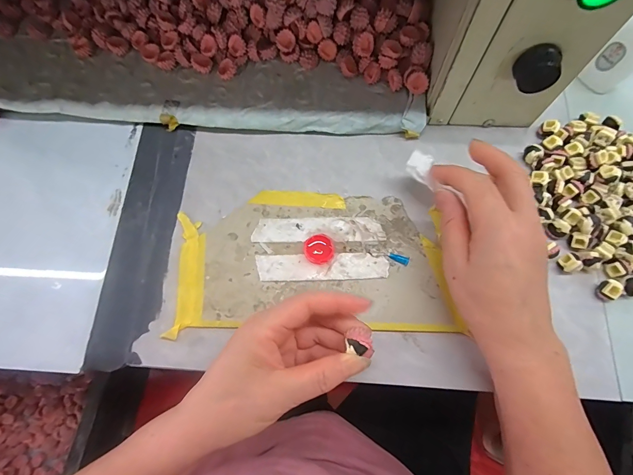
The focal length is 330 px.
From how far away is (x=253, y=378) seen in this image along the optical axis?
0.204 metres

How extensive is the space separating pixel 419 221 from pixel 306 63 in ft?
0.672

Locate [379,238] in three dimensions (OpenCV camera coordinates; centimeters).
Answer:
(5.8, 0.1, 29.7)

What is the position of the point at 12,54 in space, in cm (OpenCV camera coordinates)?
(-34.0, -20.4, 37.5)

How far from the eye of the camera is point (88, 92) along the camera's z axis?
0.347 meters

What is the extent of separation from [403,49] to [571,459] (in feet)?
1.154

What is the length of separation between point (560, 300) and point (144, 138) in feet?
1.393

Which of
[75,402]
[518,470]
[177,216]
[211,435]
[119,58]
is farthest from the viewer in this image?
[75,402]

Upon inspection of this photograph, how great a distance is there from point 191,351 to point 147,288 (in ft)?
0.235

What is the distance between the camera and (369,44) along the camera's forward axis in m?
0.326

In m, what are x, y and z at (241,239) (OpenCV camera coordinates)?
(-0.070, 0.003, 0.302)

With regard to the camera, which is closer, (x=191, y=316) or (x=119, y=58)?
(x=191, y=316)

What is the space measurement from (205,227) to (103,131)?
0.515 ft

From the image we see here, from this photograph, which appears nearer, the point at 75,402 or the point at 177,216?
the point at 177,216

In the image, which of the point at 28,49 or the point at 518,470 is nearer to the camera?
the point at 518,470

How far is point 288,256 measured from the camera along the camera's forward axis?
296 mm

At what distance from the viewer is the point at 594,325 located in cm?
26.7

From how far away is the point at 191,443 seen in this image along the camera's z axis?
199 mm

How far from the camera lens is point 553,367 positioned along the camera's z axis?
205mm

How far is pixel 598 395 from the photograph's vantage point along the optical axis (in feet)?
0.816

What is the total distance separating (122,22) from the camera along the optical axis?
1.192ft

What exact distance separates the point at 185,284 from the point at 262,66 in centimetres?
24.2

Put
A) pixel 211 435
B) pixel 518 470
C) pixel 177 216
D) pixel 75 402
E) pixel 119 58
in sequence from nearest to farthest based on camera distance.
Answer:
1. pixel 211 435
2. pixel 518 470
3. pixel 177 216
4. pixel 119 58
5. pixel 75 402
